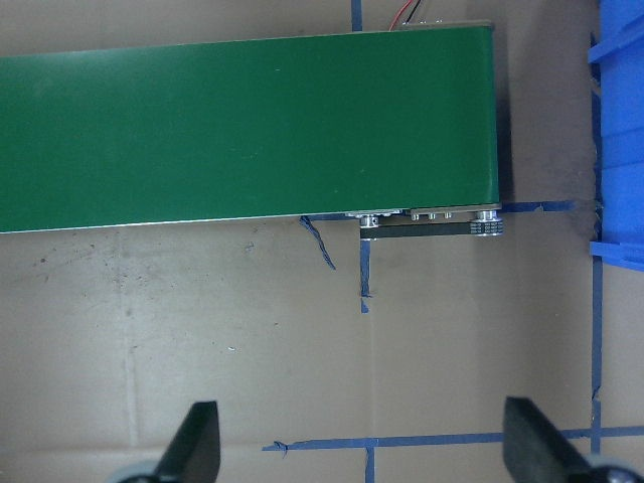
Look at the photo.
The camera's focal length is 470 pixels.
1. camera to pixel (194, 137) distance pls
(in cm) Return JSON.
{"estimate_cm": 40}
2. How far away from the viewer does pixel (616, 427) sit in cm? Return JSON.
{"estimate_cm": 49}
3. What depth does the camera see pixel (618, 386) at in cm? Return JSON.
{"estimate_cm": 49}
